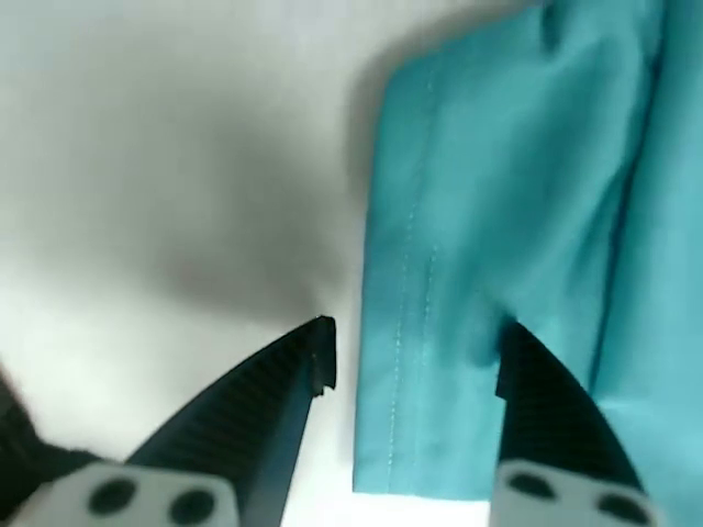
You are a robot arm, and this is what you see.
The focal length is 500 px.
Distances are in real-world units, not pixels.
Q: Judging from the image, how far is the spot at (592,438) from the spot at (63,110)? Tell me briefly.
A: Approximately 12.4 centimeters.
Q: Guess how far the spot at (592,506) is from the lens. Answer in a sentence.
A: It's about 7.2 centimeters away.
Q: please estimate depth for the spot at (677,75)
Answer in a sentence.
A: The camera is 11.0 centimeters from the spot at (677,75).
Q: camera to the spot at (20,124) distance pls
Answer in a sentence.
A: I'd say 11.0 centimeters.
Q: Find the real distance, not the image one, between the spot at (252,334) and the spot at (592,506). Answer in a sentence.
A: It's about 8.7 centimeters.
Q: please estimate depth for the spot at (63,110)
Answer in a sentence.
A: The spot at (63,110) sits about 10.9 centimeters away.
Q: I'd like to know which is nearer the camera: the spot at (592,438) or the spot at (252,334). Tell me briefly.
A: The spot at (592,438), by the look of it.
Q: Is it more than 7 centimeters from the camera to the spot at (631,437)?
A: yes
